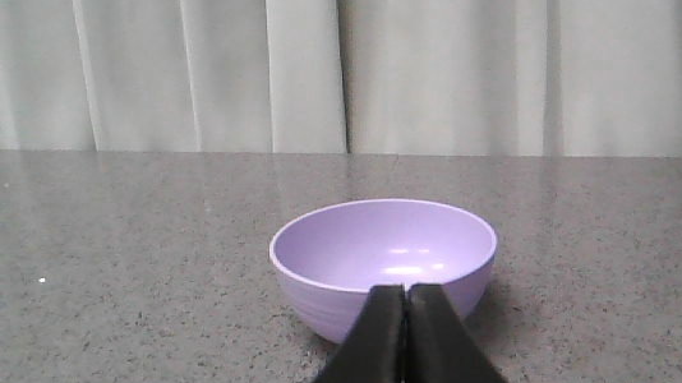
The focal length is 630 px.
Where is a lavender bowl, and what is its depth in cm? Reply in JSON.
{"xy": [341, 249], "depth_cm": 41.8}
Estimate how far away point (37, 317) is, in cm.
41.3
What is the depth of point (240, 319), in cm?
40.1
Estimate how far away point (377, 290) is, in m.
0.112
